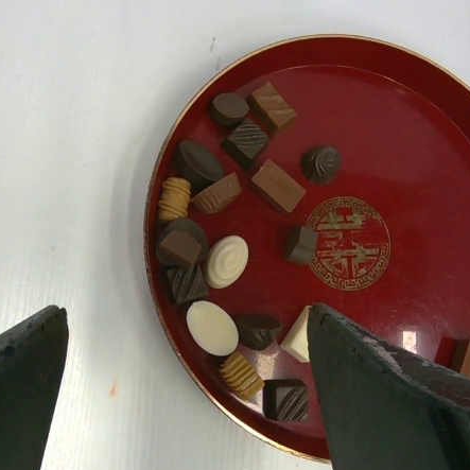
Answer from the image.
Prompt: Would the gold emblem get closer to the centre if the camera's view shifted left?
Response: no

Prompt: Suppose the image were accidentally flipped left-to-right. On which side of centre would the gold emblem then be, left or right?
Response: left

